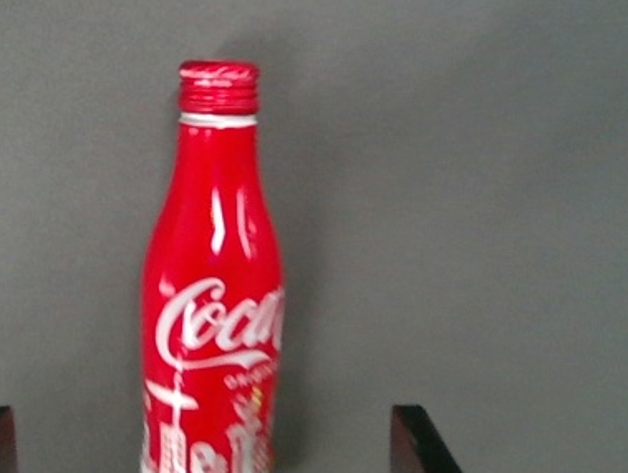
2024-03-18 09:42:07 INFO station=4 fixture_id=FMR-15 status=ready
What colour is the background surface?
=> grey
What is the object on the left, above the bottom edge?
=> a Coca-Cola bottle
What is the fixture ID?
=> FMR-15
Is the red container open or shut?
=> shut
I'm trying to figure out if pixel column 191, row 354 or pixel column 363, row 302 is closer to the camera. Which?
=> pixel column 191, row 354
